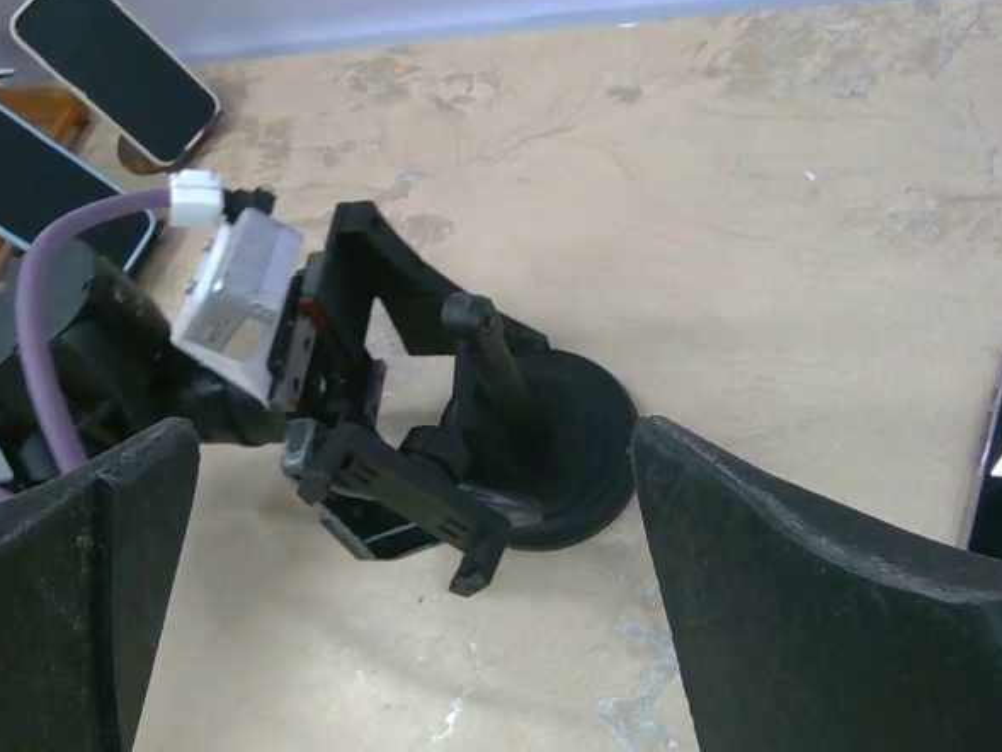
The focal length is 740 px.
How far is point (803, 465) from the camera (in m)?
0.361
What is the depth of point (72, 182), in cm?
52.5
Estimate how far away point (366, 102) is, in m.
0.583
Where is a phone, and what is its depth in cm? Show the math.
Position in the image: (75, 28)
Edges: (85, 101), (147, 31)
Span in pixels = sqrt((147 - 85)^2 + (101 - 31)^2) = 94 px
Actual span ≈ 7.4 cm
Depth = focal length * actual span / span in pixels = 740 * 7.4 / 94 = 58.3 cm
